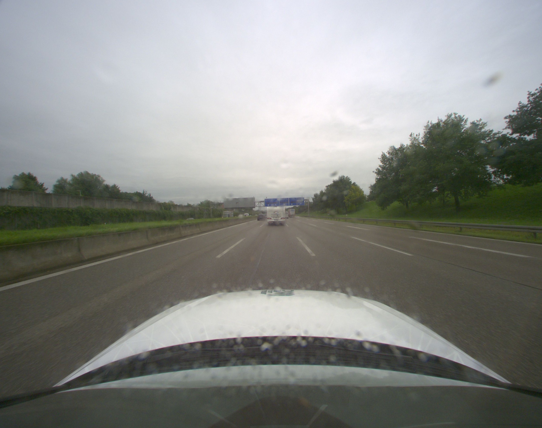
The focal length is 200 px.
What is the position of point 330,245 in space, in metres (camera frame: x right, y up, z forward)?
(2.64, -1.54, 9.63)

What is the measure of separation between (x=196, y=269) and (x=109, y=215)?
4902 cm

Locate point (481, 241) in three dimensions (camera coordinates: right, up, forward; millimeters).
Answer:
(10528, -1449, 10306)

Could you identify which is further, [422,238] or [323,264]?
[422,238]

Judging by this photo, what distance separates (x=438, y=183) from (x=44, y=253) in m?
35.6

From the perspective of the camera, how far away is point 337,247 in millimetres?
9014

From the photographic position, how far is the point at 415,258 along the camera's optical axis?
6761 mm

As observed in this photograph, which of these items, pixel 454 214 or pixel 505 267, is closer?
pixel 505 267

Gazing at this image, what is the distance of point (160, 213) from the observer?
6003 centimetres

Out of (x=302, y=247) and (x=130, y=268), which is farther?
(x=302, y=247)

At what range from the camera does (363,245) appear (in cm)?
970

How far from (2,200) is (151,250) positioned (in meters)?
35.4

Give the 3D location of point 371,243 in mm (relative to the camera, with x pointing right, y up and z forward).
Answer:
(4792, -1511, 10068)

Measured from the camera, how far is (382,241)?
11.0m

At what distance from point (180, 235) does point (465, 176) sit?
33395 mm

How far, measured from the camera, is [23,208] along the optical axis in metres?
28.3

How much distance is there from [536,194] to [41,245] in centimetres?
3962

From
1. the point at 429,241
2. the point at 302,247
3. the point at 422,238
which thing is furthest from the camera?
the point at 422,238

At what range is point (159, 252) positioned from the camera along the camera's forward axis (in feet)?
27.6

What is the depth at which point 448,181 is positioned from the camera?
2411 centimetres

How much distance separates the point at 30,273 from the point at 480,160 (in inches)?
1453

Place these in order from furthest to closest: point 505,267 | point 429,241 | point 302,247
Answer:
point 429,241 > point 302,247 > point 505,267

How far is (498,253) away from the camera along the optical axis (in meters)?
7.40
